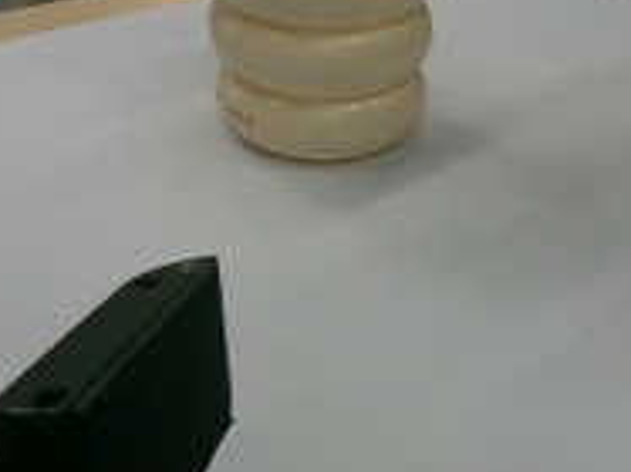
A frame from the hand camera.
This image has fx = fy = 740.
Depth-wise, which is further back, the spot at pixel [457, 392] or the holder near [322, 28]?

The holder near [322, 28]

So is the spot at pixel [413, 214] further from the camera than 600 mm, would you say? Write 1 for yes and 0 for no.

0

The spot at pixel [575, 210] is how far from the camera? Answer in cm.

32.6 cm

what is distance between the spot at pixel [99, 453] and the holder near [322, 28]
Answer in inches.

10.3 in

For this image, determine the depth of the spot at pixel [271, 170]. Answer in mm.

350 mm

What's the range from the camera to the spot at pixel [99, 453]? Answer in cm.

7.1 cm

